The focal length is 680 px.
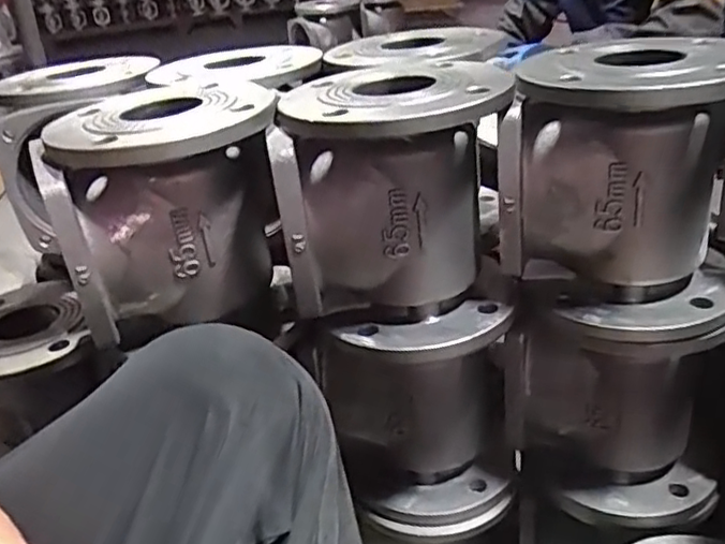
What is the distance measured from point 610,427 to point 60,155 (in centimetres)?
49.4

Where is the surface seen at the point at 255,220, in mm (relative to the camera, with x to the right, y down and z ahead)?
(-88, -42, 560)

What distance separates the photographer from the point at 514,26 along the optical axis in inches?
54.22

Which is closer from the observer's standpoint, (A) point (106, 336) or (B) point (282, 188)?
(B) point (282, 188)

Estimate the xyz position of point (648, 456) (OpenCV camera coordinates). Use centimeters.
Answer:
(25.5, 16.4, 60.9)

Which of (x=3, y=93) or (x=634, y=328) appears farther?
(x=3, y=93)

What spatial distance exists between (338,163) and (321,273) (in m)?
0.088

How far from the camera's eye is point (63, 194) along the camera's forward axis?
47.0 centimetres

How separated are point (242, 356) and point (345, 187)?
15.6cm

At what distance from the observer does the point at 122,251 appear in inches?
19.61

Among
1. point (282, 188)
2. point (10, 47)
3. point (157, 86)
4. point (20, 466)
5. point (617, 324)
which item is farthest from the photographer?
point (10, 47)

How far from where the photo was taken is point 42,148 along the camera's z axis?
505 mm

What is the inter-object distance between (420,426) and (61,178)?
1.189ft

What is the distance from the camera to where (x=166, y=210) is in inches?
19.46

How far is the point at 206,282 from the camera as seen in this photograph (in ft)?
1.768

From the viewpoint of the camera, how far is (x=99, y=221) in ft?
1.595

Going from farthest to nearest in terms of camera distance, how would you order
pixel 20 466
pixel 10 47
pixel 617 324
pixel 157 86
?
pixel 10 47 → pixel 157 86 → pixel 617 324 → pixel 20 466

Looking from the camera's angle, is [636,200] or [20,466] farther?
[636,200]

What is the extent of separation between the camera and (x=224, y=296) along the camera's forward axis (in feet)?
1.834

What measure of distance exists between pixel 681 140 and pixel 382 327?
25.8 centimetres

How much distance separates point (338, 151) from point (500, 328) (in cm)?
19.2

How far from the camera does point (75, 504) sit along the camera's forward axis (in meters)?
0.359

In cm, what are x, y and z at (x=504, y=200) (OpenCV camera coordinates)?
(10.4, -5.3, 50.2)
